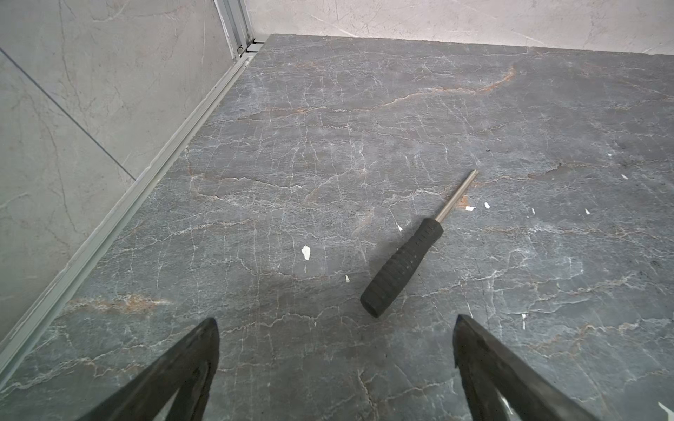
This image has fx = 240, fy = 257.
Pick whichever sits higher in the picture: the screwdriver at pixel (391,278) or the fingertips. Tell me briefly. In the picture, the screwdriver at pixel (391,278) appears higher than the fingertips.
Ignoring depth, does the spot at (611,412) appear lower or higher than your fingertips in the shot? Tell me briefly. In the shot, the spot at (611,412) appears lower than the fingertips.
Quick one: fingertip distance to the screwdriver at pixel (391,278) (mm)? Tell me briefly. Straight-line range from the fingertips to the screwdriver: 54 mm.
